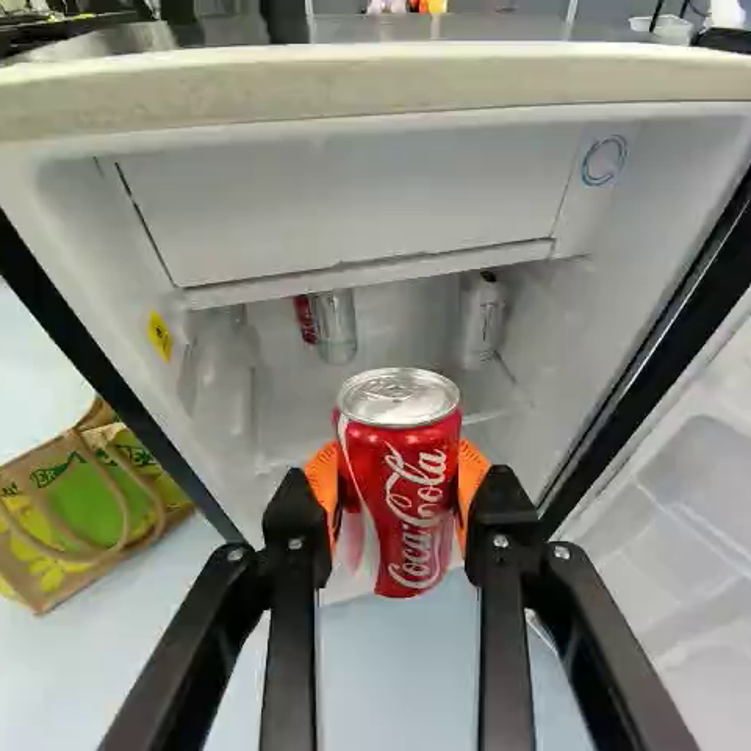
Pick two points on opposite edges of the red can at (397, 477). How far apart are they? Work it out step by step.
Actual size: about 11.4 cm
Endpoints: (397, 368), (397, 596)
Apparent size = 596 - 368 = 228 px
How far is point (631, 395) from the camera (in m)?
0.378
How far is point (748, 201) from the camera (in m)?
0.244
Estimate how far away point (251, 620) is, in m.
0.120
